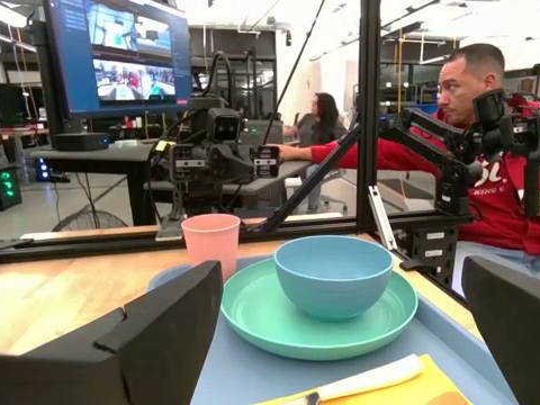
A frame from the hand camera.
Is the pink plastic cup to the gripper's left or to its right?
A) left
B) right
Answer: A)
What's the approach distance from the fingertips to the pink plastic cup?
A) 17.8 centimetres
B) 8.9 centimetres
C) 35.7 centimetres
Answer: C)
